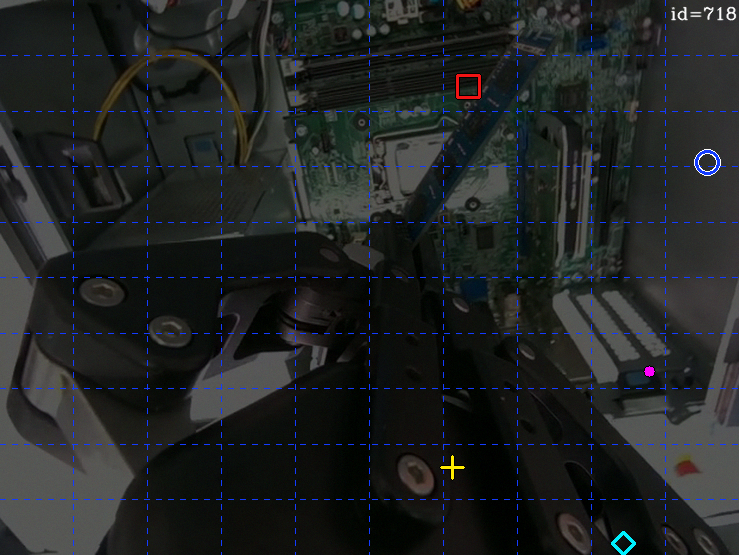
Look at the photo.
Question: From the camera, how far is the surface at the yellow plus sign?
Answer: 8.0 cm.

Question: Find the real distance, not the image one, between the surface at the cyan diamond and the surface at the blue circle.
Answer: 26.4 cm.

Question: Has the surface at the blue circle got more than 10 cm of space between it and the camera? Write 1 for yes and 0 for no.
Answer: 1

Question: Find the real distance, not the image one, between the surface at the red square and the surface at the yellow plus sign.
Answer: 29.5 cm.

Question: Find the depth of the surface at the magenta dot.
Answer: 28.9 cm.

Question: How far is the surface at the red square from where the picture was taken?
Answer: 32.0 cm.

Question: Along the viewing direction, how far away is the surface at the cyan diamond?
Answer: 8.5 cm.

